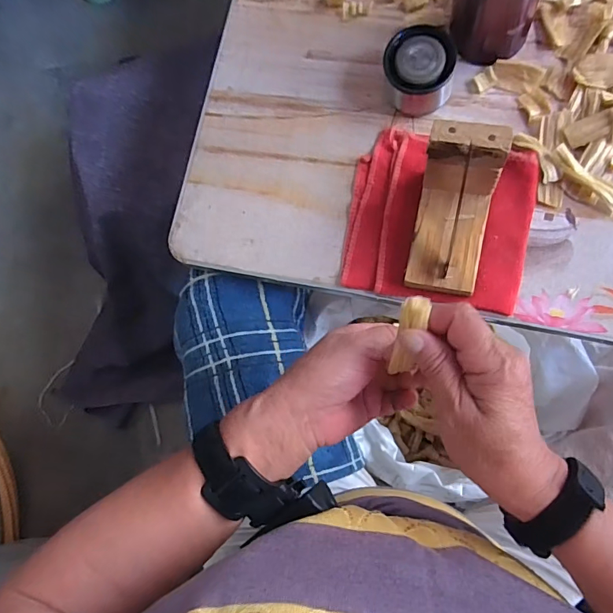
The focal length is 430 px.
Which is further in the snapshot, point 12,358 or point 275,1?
point 12,358

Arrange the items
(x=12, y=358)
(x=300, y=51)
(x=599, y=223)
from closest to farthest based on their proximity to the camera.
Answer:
(x=599, y=223) < (x=300, y=51) < (x=12, y=358)

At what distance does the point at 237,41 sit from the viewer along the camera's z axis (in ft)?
1.695

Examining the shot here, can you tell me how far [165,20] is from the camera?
1.403 meters

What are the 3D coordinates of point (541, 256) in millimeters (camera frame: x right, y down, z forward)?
(214, -43, 380)

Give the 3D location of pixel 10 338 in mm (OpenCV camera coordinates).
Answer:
(-664, 88, 1091)

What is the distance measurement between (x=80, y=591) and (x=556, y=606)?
273 mm

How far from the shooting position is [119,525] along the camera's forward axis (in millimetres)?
258

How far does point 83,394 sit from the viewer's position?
97.7cm

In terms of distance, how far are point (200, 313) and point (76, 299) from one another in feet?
2.447

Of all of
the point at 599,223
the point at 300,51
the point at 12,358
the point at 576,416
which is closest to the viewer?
the point at 599,223

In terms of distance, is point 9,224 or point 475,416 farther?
point 9,224

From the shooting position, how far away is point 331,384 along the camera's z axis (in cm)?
27.5

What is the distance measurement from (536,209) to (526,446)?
0.251 m

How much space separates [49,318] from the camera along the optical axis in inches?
42.35

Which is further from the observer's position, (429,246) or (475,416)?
(429,246)

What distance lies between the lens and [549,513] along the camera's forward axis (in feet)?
0.764

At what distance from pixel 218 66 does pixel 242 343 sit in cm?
29.0

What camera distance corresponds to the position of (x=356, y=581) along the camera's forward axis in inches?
7.77

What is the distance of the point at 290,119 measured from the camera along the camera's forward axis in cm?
47.7

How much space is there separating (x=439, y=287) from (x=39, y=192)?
1.079m

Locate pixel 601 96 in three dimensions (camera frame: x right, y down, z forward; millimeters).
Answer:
(271, -187, 399)

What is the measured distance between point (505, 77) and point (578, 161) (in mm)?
109
